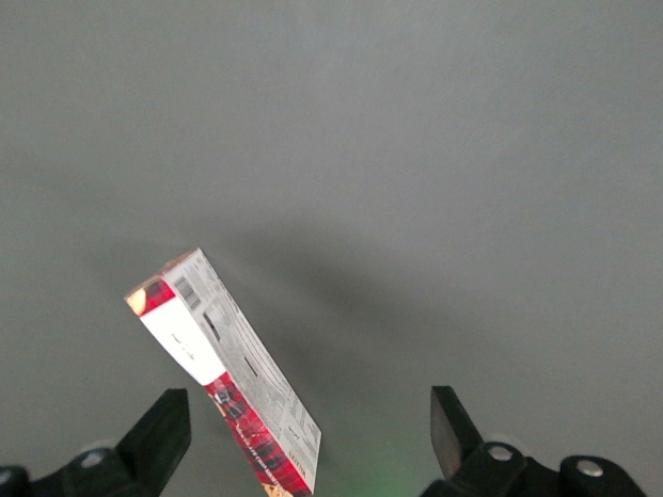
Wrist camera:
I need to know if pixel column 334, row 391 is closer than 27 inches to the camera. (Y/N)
Y.
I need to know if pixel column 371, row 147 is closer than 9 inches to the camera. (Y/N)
N.
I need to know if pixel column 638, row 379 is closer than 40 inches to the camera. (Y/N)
Y.
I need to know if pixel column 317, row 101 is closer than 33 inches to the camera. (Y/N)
Y.
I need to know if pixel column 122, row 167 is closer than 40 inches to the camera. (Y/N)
Y.
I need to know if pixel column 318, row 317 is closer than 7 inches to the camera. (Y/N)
N.
